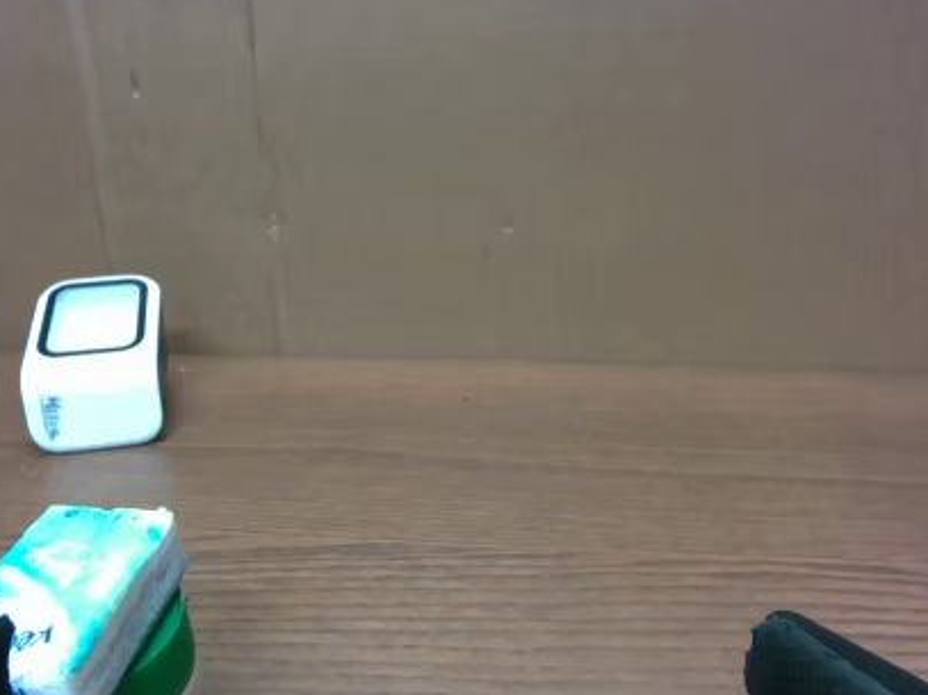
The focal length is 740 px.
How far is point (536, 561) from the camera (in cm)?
39.5
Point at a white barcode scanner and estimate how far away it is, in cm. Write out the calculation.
Pixel: (92, 377)
Endpoints: (23, 364), (165, 364)
Size in pixels = 165 − 23 = 142 px
True size ≈ 9.3 cm
Depth = focal length × true size / size in pixels = 740 × 9.3 / 142 = 48.5 cm
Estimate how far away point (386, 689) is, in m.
0.319
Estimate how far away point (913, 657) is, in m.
0.328
